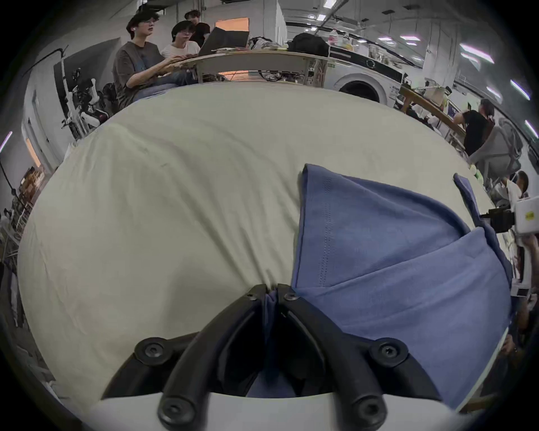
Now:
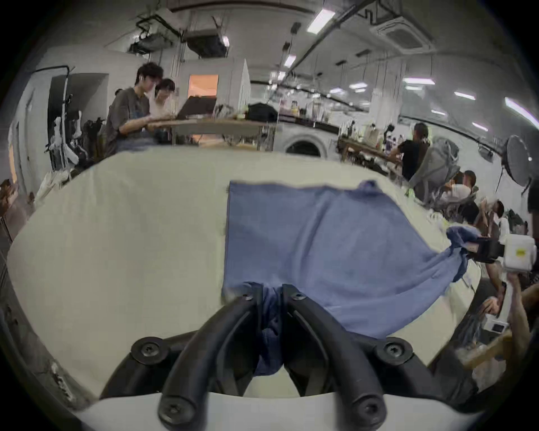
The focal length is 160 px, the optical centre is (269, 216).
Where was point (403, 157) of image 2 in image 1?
[466, 128]
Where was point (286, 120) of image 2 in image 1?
[339, 55]
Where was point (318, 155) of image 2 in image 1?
[377, 100]
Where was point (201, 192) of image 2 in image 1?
[226, 130]
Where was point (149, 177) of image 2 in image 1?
[152, 120]
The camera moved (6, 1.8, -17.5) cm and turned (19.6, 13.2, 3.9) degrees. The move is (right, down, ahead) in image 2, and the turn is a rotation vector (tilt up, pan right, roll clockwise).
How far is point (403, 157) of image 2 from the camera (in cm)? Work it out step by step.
Same point in image 1: (466, 128)
Lens distortion: too large to triangulate
Depth ~ 121.1 cm
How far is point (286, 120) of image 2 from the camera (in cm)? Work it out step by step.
Same point in image 1: (339, 55)
Lens distortion: too large to triangulate
Depth ~ 117.3 cm
